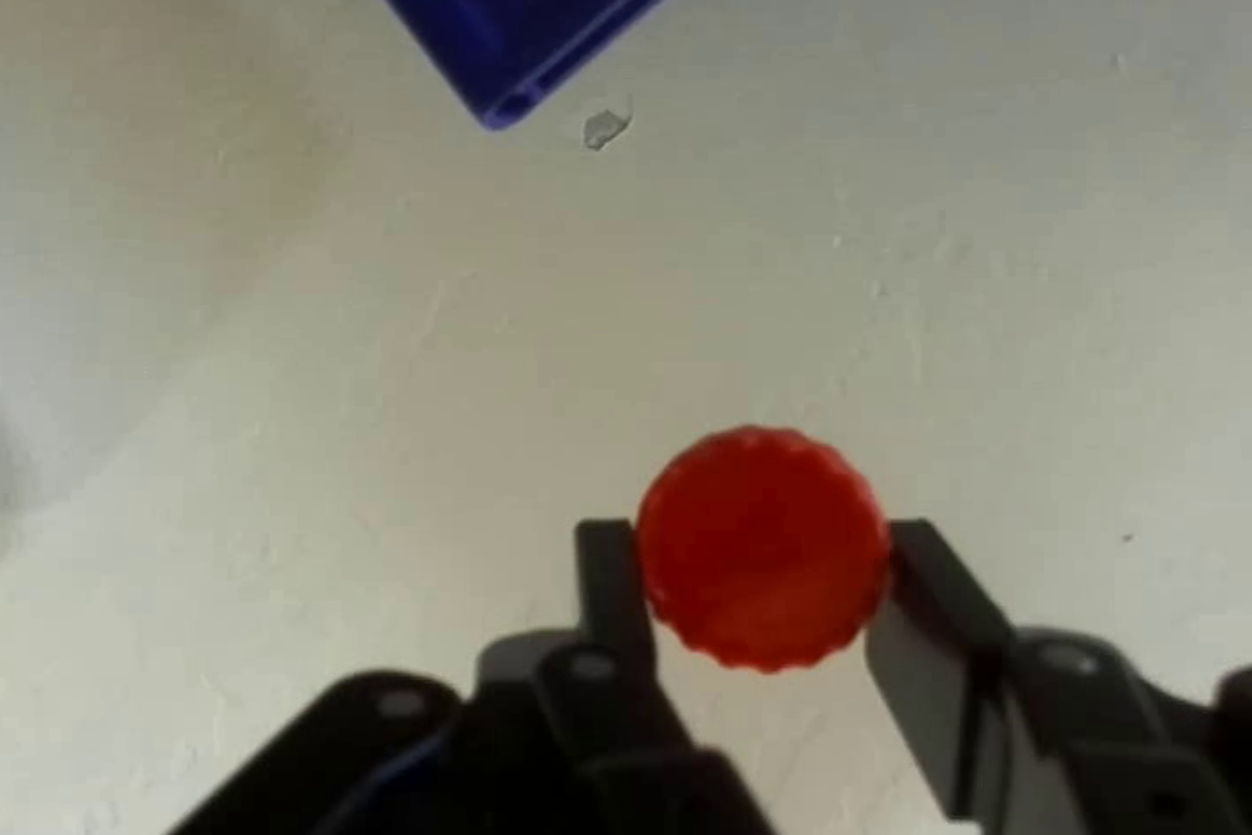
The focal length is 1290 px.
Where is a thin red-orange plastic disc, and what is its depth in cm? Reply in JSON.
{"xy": [761, 525], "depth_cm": 15.3}
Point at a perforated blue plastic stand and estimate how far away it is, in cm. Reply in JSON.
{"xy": [511, 23], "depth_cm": 17.2}
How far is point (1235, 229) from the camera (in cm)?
33.3
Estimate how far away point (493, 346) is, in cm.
37.6
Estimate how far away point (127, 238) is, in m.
0.394
